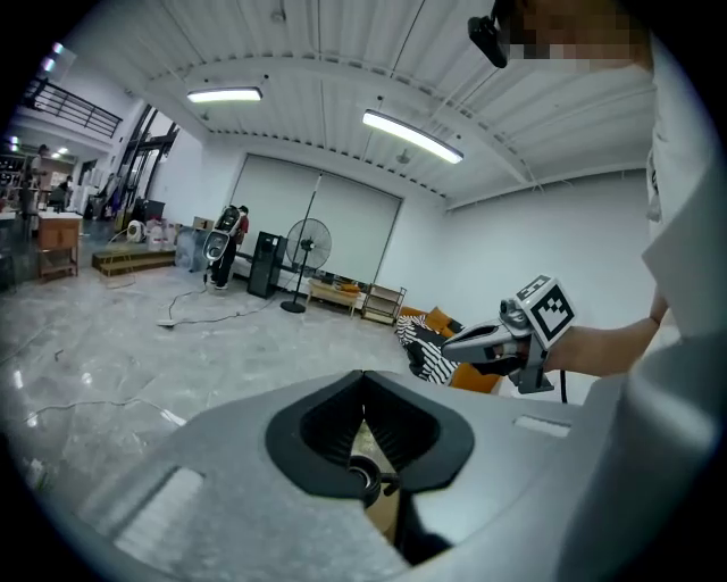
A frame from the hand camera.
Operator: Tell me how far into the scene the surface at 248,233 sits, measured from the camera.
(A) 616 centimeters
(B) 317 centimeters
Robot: (B) 317 centimeters
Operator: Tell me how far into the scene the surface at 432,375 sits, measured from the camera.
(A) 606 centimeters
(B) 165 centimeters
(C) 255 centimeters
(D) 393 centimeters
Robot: (B) 165 centimeters
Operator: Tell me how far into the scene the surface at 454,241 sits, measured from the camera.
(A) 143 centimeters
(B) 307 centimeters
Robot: (B) 307 centimeters
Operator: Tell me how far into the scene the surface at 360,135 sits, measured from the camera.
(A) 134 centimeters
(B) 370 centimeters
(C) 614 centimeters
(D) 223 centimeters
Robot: (D) 223 centimeters
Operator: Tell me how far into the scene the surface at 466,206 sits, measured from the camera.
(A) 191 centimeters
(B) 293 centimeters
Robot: (B) 293 centimeters
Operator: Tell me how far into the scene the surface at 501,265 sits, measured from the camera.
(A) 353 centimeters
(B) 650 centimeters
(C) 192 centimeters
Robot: (C) 192 centimeters
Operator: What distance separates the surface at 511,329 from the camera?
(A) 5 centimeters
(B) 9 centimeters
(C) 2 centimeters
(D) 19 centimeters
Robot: (D) 19 centimeters
